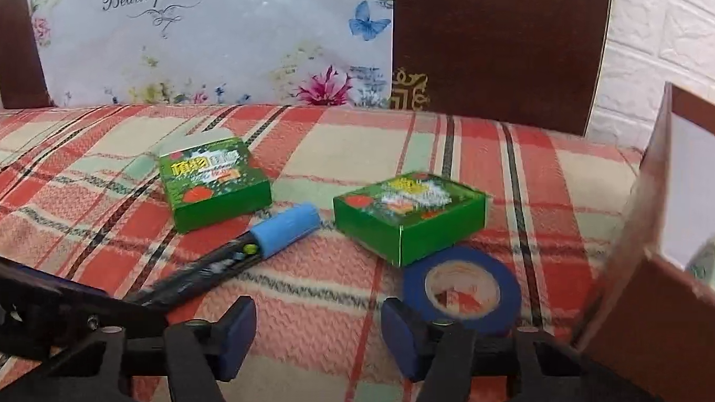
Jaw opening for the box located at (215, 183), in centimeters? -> 5.6 cm
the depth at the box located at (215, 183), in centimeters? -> 21.4 cm
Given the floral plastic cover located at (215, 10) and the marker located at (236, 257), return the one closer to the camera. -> The marker
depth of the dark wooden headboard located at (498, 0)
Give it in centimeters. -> 26.5 cm
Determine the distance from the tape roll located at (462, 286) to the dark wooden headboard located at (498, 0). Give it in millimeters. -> 251 mm
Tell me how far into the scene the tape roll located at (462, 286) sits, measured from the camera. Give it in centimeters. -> 15.6 cm
